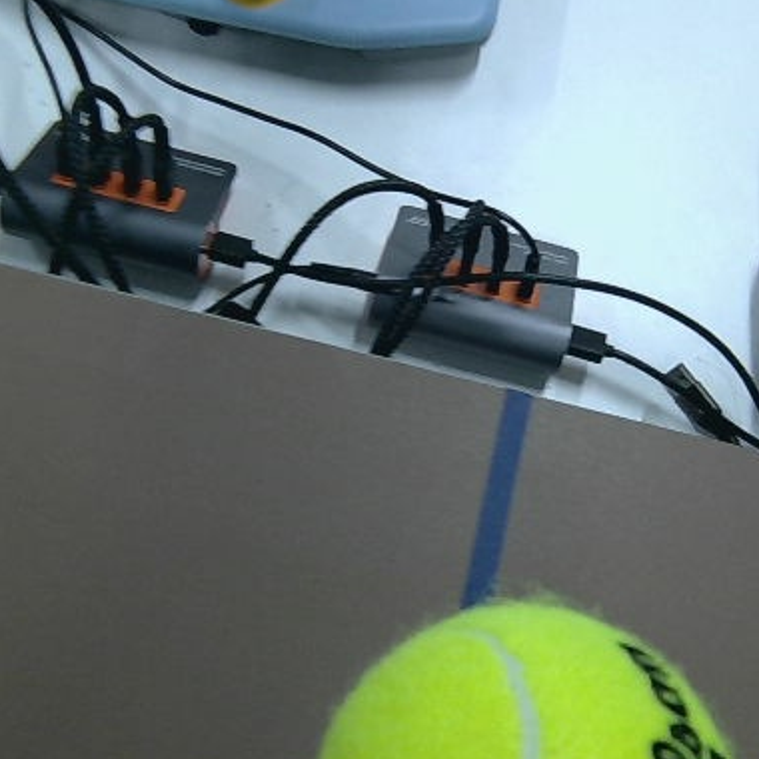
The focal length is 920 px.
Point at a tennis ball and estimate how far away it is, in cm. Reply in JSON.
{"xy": [520, 726], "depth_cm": 12.6}
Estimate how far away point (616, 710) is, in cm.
13.1
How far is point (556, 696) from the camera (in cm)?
13.0
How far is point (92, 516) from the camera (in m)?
0.309
